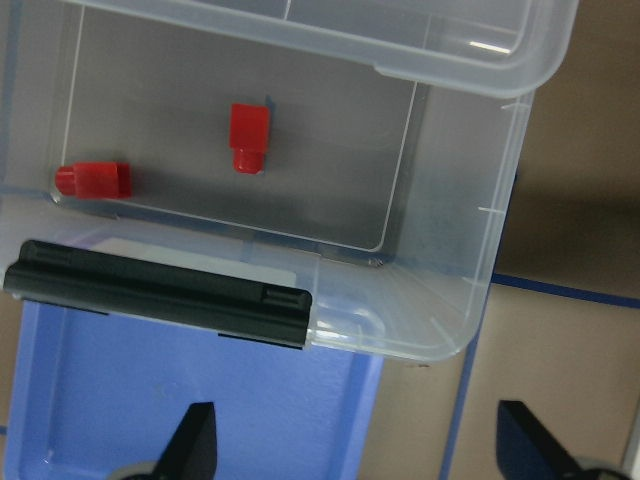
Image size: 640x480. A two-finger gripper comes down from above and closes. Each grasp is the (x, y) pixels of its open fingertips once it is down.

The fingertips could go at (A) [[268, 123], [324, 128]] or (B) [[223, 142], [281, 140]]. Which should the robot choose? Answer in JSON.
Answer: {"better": "B", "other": "finger_hits_object"}

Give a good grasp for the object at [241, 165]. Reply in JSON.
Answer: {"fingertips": [[223, 141], [281, 143]]}

